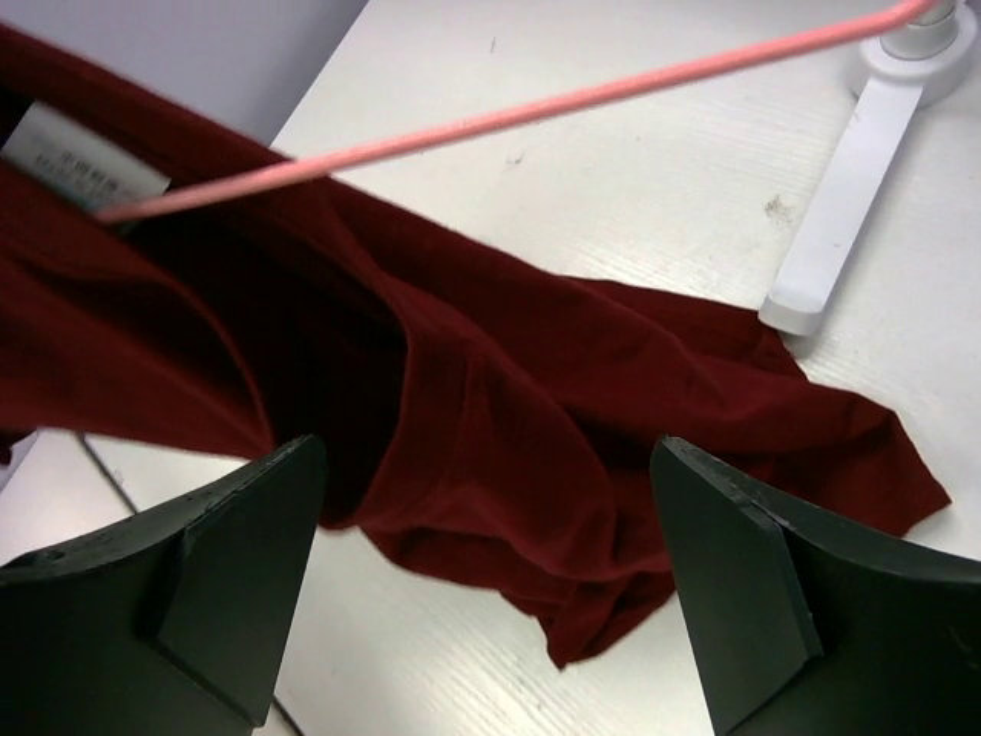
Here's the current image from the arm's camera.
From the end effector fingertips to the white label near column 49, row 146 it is 0.124m.
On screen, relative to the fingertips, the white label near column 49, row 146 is higher.
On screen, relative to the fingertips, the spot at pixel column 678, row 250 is higher.
